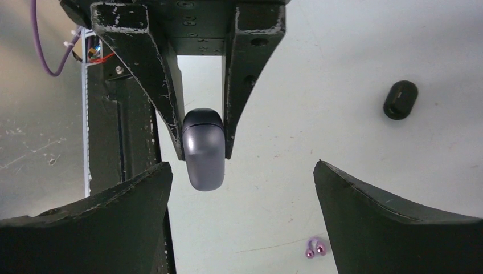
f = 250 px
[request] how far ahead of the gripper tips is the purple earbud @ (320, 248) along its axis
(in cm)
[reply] Approx. 1.6 centimeters.
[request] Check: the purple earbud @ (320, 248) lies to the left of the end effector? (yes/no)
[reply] No.
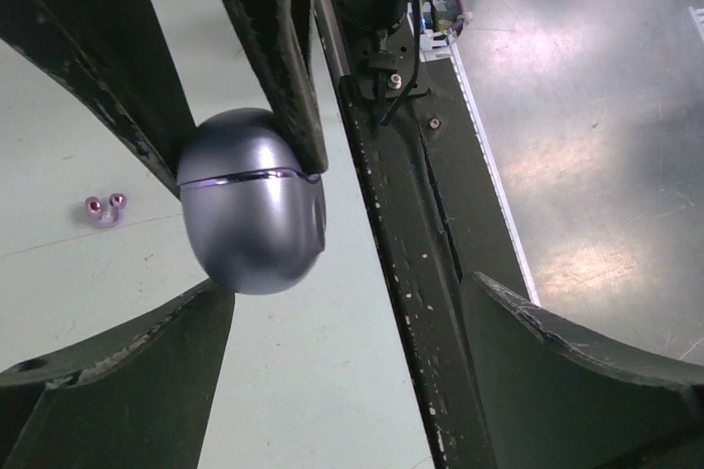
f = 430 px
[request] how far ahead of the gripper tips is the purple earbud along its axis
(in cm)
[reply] Approx. 14.6 centimeters.
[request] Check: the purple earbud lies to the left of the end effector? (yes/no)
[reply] Yes.
